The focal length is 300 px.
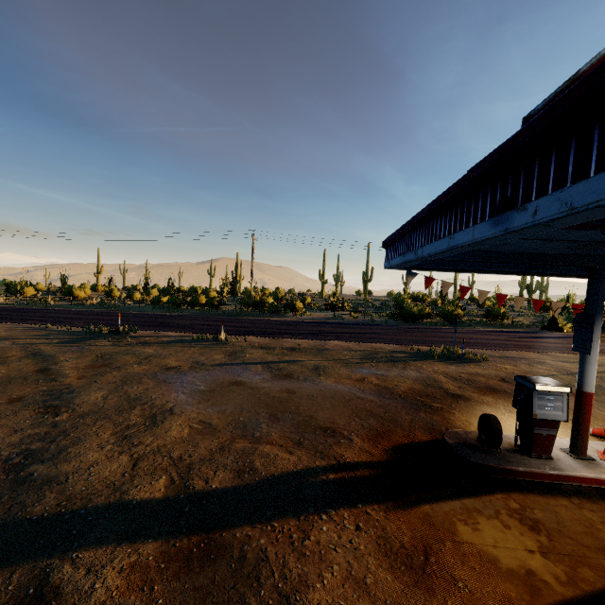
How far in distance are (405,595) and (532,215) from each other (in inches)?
167

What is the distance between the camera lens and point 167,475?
5.31m

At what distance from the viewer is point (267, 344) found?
15938 millimetres

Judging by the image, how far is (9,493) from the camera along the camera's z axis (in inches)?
185

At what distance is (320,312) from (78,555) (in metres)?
30.9

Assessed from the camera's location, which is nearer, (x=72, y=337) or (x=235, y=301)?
(x=72, y=337)

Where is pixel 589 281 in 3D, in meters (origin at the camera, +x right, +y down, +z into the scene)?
(5.79, -0.43, 6.10)

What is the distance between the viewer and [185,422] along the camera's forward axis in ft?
24.0

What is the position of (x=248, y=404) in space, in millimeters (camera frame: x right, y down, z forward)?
(-1533, 2866, 8531)

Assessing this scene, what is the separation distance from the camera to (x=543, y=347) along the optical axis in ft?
57.7

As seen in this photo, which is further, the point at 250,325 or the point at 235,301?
the point at 235,301

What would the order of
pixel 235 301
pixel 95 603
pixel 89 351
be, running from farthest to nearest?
1. pixel 235 301
2. pixel 89 351
3. pixel 95 603

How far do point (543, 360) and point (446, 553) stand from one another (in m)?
14.1

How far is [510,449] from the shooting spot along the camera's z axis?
21.0 feet

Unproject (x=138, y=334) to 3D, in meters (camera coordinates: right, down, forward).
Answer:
(-9.49, 1.83, 17.50)

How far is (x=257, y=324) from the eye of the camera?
888 inches

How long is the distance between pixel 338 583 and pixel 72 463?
5.02 m

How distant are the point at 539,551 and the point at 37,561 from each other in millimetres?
6432

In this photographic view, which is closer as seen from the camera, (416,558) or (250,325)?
(416,558)

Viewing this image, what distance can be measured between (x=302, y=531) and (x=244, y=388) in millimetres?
5773

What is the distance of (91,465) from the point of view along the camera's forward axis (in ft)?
17.9

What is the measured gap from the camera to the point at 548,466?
229 inches

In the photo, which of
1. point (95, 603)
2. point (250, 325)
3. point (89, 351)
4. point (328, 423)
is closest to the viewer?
point (95, 603)
